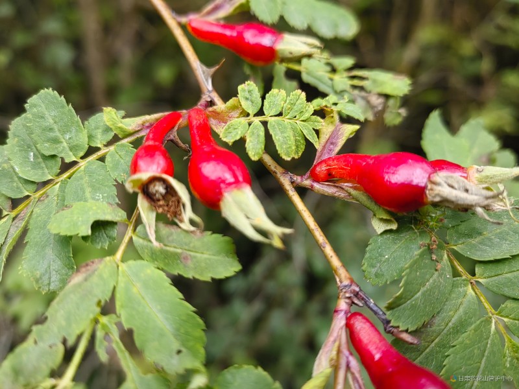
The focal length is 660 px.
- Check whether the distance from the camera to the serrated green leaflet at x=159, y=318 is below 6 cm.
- no
